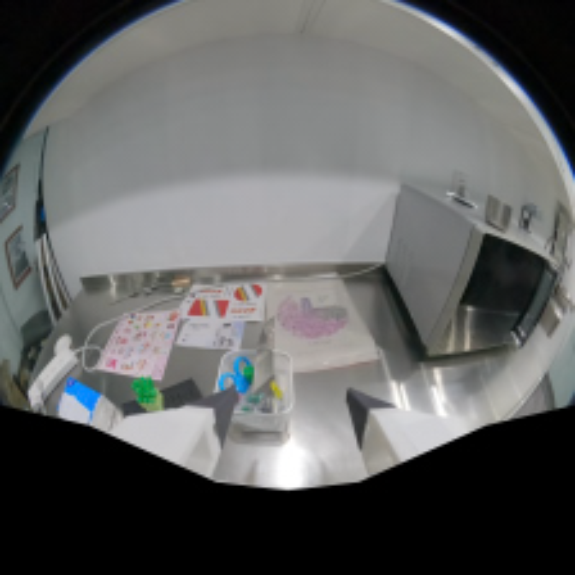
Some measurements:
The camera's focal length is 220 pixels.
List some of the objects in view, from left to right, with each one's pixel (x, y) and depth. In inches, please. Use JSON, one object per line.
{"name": "pink sticker sheet", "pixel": [142, 345], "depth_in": 17.0}
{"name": "red and white card", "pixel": [234, 301], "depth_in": 22.4}
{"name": "blue scissors", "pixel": [237, 376], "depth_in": 11.0}
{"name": "clear plastic container", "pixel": [278, 422], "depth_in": 9.9}
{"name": "drawing on white paper", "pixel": [299, 317], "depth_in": 20.5}

